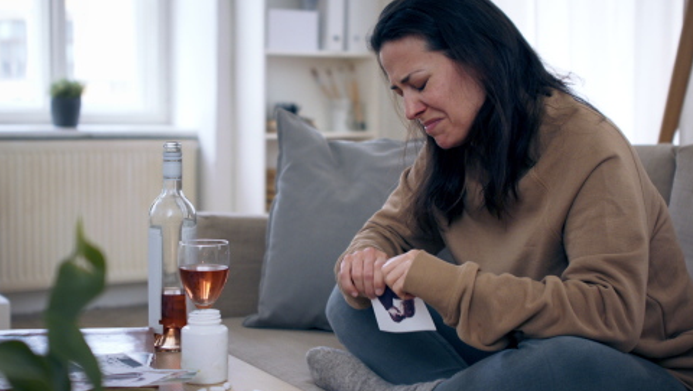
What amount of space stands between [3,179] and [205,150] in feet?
2.86

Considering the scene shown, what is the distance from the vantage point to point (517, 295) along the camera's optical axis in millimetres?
1374

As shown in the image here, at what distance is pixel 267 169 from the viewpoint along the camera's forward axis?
417 centimetres

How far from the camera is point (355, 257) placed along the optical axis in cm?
157

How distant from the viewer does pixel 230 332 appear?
2.01 meters

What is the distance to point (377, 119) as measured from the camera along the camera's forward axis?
414 centimetres

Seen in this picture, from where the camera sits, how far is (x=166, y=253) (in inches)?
57.7

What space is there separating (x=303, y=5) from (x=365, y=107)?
0.56m

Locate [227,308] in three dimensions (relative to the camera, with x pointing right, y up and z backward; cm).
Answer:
(-28, -27, -218)

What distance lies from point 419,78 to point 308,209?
590 mm

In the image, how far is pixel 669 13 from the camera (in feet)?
9.96

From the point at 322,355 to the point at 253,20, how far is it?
2.58 m

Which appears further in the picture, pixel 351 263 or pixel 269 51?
pixel 269 51

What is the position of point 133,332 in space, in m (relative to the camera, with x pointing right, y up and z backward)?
(-0.35, -0.23, -1.52)

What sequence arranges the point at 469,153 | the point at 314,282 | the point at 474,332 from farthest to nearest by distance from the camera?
the point at 314,282
the point at 469,153
the point at 474,332

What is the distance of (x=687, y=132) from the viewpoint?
116 inches

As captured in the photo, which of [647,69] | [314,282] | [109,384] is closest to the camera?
[109,384]

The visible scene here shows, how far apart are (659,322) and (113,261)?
9.55 feet

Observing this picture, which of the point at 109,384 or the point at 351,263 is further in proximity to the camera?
the point at 351,263

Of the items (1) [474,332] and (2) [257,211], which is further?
(2) [257,211]

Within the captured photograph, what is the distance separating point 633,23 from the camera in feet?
10.3

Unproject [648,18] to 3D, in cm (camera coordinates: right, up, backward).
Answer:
(101, 59, -308)

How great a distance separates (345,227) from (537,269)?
2.02 ft
